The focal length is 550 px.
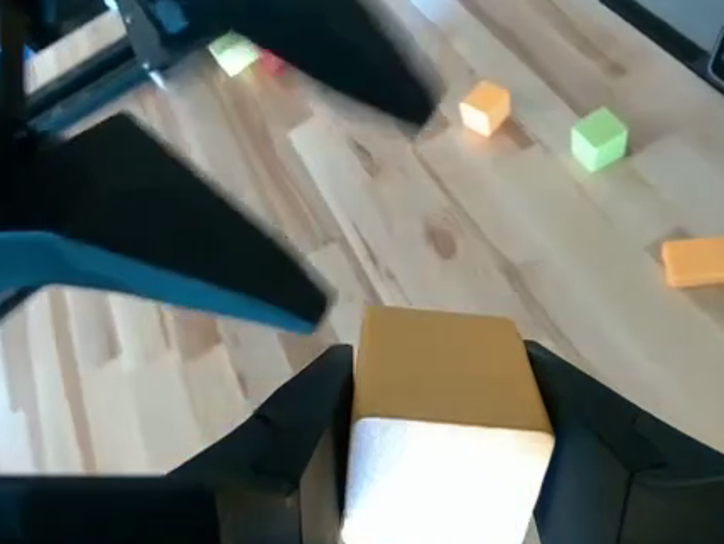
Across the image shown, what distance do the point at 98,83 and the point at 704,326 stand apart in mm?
681

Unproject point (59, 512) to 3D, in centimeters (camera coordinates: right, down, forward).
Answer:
(-1.9, 1.5, 3.5)

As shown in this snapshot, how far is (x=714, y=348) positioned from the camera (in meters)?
0.34

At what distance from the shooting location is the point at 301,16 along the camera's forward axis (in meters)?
0.07

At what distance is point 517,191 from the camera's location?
1.448ft

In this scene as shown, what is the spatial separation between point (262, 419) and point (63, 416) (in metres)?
0.49

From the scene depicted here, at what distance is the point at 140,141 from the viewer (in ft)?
0.42

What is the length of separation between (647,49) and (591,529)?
0.51m

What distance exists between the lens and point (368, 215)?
477 millimetres

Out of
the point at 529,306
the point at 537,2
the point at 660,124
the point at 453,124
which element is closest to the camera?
the point at 529,306

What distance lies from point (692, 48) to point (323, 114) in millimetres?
336

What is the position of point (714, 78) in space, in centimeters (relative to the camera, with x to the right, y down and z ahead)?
(28.0, -15.3, 42.0)

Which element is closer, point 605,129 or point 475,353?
point 475,353

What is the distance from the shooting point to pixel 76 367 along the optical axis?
0.50m

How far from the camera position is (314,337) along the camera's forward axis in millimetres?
438

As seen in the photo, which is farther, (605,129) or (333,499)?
(605,129)

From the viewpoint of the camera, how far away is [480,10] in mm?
552

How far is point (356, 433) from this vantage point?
80 mm

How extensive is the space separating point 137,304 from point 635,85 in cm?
48.0

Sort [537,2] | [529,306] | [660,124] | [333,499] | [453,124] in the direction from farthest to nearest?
[537,2], [453,124], [660,124], [529,306], [333,499]

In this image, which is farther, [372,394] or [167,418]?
[167,418]

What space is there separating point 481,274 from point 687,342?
0.482 feet

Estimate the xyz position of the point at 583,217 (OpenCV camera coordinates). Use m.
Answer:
(0.170, -0.042, 0.413)
